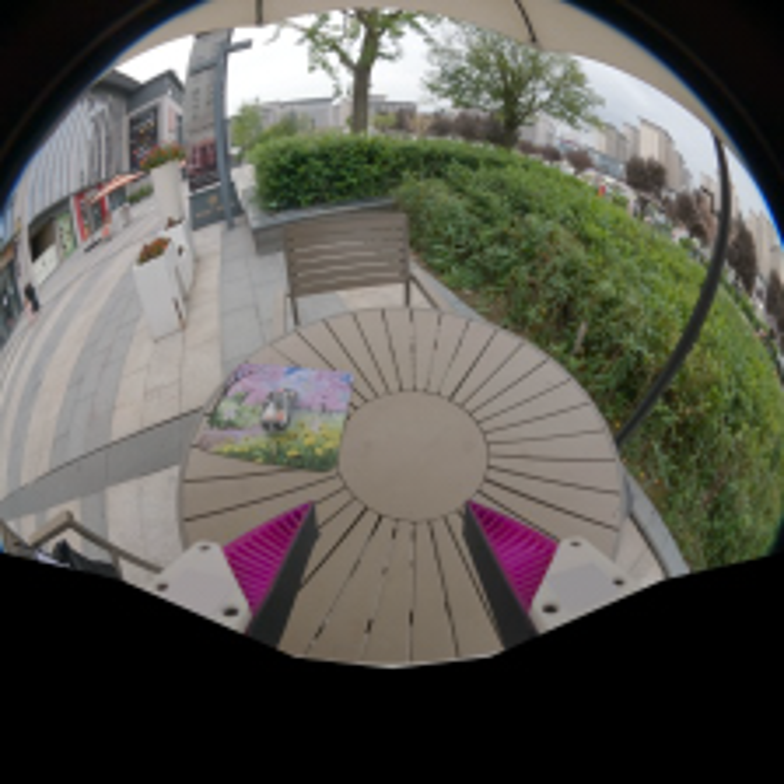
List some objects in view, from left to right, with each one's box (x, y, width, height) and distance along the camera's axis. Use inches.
1. white planter: [133, 242, 53, 98]; 68.8 in
2. white planter: [161, 220, 35, 74]; 86.9 in
3. colorful floral picture: [200, 364, 154, 108]; 19.5 in
4. green hedge: [248, 133, 270, 77]; 101.0 in
5. brown slatted chair: [284, 210, 157, 116]; 43.4 in

